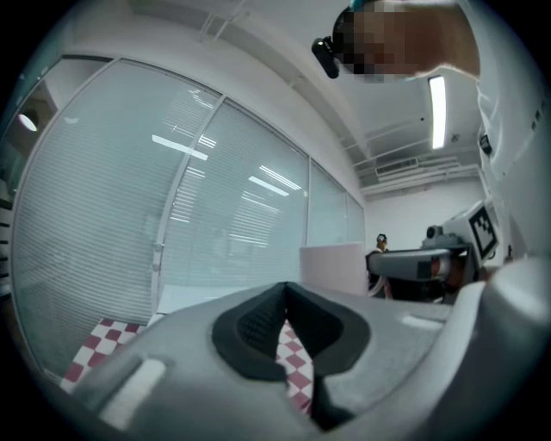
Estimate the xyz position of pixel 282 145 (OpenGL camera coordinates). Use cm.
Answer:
(7.4, 85.3, -139.1)

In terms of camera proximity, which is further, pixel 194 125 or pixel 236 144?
pixel 236 144

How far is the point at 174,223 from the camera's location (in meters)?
0.667

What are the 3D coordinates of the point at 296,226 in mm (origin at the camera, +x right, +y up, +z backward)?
(210, -80, -1340)

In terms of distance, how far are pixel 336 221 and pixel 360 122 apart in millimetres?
2077

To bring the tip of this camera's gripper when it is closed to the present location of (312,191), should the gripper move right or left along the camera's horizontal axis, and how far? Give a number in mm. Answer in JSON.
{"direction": "right", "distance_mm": 463}

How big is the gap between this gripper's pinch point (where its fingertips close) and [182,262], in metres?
0.826

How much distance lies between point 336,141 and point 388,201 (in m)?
2.153

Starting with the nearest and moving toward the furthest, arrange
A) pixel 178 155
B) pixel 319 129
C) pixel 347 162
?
pixel 178 155 → pixel 319 129 → pixel 347 162

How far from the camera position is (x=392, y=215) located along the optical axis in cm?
271.9

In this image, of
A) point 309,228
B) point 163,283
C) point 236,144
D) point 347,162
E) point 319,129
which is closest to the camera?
point 163,283

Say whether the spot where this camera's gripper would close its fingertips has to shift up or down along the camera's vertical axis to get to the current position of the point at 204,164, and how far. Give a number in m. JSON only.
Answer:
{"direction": "up", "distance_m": 0.450}

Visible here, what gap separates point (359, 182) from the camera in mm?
3135

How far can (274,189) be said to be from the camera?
47.82 inches

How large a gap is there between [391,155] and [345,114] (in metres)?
1.750

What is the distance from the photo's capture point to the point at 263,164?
1.180 metres

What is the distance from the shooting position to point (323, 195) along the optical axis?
178.3 centimetres

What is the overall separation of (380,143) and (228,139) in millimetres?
3313

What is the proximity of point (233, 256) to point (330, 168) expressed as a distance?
201.8 centimetres

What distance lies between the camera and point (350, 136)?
249.3 cm

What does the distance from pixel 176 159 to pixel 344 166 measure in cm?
293.9

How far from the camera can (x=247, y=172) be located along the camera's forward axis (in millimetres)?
1055

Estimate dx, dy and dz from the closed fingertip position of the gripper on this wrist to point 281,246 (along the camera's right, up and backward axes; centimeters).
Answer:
(3.5, -20.0, -106.7)

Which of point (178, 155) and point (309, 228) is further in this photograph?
point (309, 228)

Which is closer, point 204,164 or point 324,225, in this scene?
point 204,164

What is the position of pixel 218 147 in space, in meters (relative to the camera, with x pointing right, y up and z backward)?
(-0.458, 0.565, -0.899)

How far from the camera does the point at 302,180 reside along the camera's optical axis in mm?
1513
